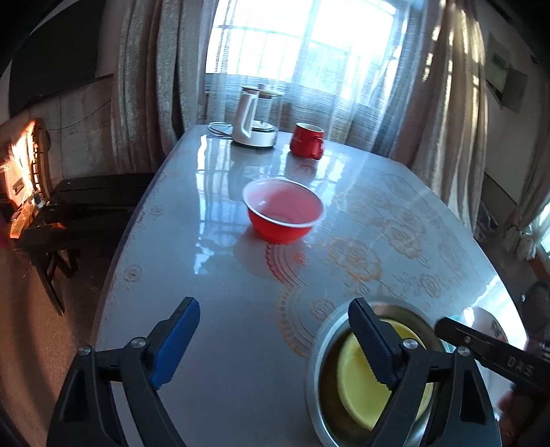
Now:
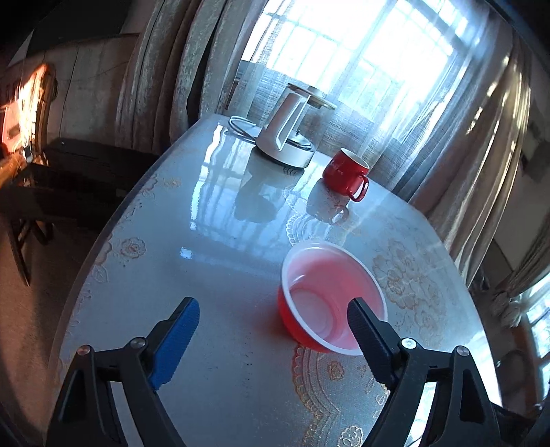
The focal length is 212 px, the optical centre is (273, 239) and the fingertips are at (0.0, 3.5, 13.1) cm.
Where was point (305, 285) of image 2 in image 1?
[272, 212]
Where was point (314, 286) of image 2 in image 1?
[279, 211]
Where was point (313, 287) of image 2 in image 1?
[279, 212]
